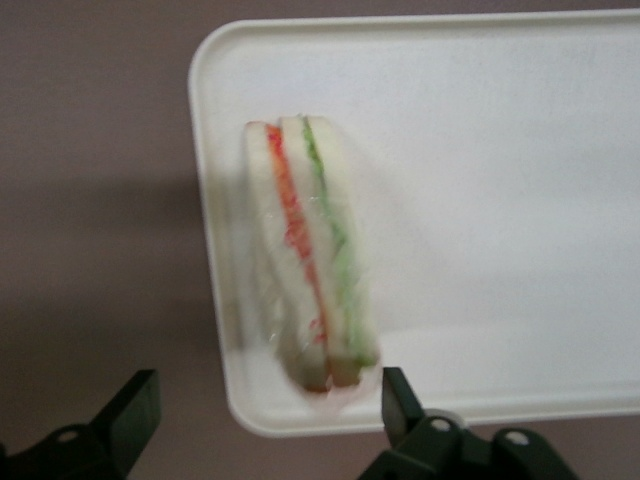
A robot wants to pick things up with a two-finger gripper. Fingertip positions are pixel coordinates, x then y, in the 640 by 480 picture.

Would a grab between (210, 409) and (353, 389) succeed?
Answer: No

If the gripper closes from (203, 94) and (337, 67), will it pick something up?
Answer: No

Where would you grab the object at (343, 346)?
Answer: [[251, 340], [384, 308]]

